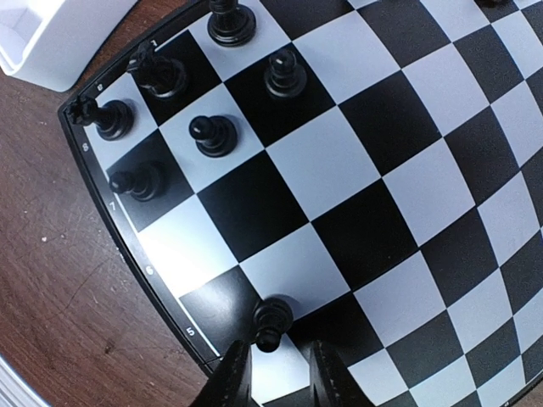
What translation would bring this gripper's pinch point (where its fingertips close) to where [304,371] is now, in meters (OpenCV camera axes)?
(0.011, 0.019, 0.017)

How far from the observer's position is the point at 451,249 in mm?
101

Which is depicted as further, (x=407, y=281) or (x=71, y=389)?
(x=71, y=389)

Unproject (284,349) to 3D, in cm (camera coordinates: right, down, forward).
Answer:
(0.4, 6.2, 10.9)

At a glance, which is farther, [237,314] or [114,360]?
[114,360]

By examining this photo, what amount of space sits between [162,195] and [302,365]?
9.2 cm

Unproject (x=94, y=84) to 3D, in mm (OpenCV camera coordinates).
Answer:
(-84, -54, 108)

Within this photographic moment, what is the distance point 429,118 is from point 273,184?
67 millimetres

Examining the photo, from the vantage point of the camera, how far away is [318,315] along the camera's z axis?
0.107 metres

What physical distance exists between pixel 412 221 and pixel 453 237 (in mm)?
21

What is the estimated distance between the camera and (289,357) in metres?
0.110

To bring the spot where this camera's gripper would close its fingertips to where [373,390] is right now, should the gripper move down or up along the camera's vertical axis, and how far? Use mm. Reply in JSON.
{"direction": "down", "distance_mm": 33}

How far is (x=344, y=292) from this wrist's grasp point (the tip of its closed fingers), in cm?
3.4

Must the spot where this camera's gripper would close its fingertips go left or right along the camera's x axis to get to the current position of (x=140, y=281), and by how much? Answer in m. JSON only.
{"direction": "left", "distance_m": 0.061}

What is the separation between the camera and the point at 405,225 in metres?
0.102

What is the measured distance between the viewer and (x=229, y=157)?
0.106 metres

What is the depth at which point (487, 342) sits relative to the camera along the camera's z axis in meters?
0.102

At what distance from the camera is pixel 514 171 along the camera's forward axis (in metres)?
0.097

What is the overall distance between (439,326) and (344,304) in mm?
46

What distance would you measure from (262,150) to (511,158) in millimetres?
109

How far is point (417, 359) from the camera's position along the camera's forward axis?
105 millimetres

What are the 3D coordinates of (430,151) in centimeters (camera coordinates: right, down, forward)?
(6.0, -1.9, 10.0)

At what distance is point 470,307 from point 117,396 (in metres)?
0.208

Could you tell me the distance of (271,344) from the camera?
0.087 meters

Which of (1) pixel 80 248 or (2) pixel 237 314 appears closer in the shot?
(2) pixel 237 314
